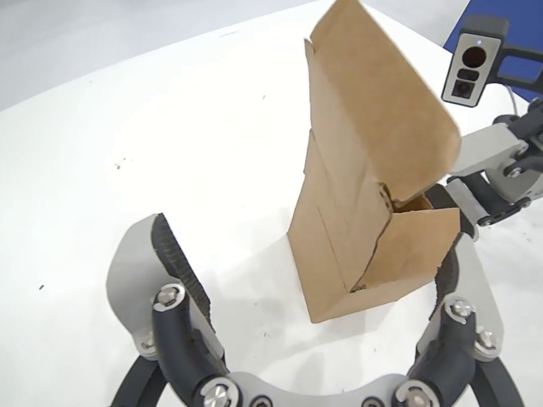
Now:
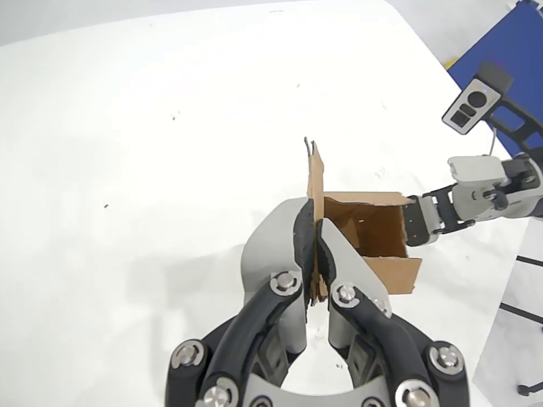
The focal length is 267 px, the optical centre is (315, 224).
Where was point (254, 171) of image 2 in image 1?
[222, 201]
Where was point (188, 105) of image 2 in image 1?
[134, 147]
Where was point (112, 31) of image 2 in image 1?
[48, 97]
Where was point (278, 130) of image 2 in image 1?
[246, 147]
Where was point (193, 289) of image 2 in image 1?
hidden
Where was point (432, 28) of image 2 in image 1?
[413, 24]
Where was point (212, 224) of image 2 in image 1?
hidden
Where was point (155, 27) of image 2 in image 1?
[94, 81]
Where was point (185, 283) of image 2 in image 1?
hidden
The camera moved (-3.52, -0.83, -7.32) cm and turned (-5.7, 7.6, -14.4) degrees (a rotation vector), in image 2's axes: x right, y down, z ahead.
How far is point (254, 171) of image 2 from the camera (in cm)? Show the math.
In image 1: (222, 201)
Lens distortion: small
With the camera's turn undone = (222, 201) rotated by (5.7, -7.6, 14.4) degrees = (191, 143)
Parallax in x = 191 - 254 = -63 px
Pixels from centre = 191 - 315 = -124 px
Depth = (focal length * move right - pixels from centre * move ahead) / parallax = (267 * (-3.52) - (-124) * (-7.32)) / (-63) = (-939.84 - 907.68) / (-63) = -1847.52 / (-63) = 29.3 cm
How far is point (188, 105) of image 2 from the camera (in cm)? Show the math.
In image 1: (134, 147)
Lens distortion: too large to triangulate
Depth by eye ~ 27.9 cm
